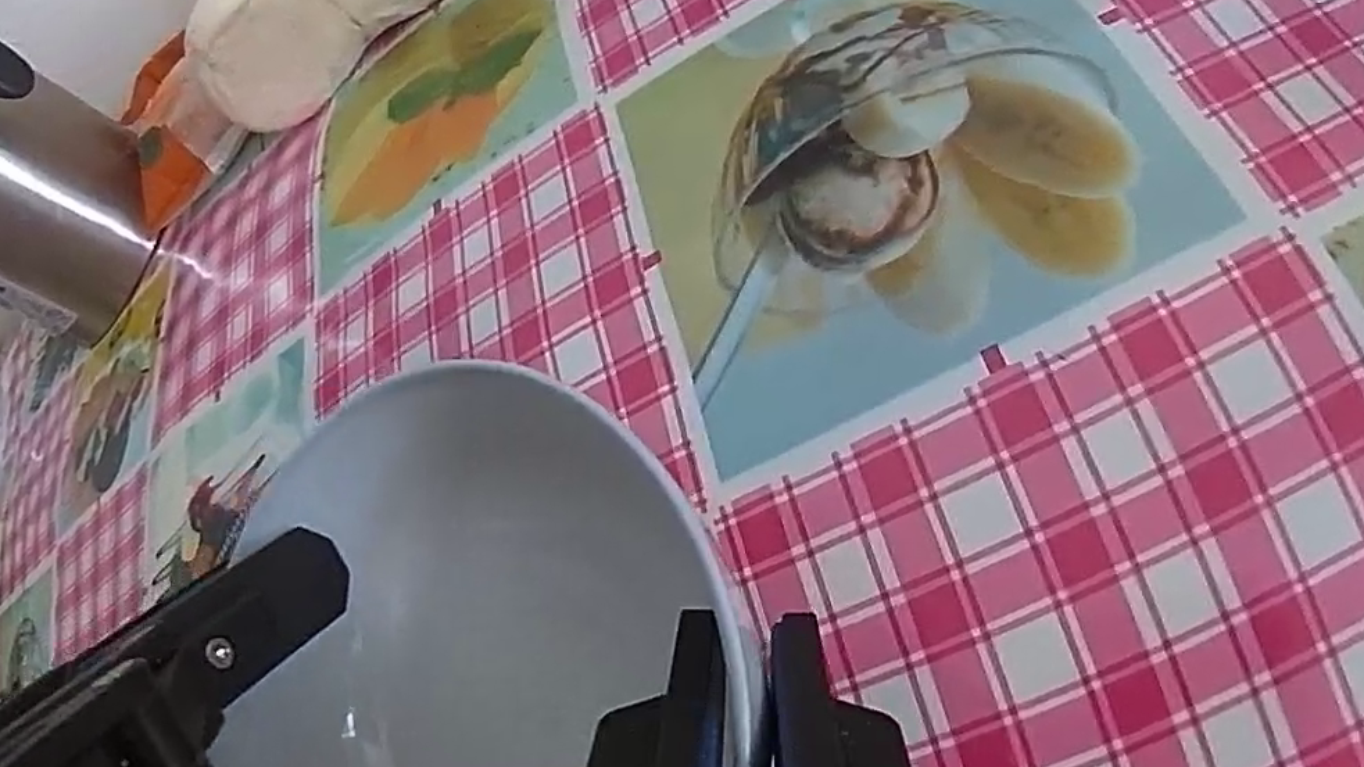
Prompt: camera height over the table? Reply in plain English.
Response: It's 0.141 meters up.

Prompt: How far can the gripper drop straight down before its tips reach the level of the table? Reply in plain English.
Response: The drop is 0.022 meters.

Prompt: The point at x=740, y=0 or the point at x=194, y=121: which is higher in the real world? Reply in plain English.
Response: The point at x=194, y=121 is higher.

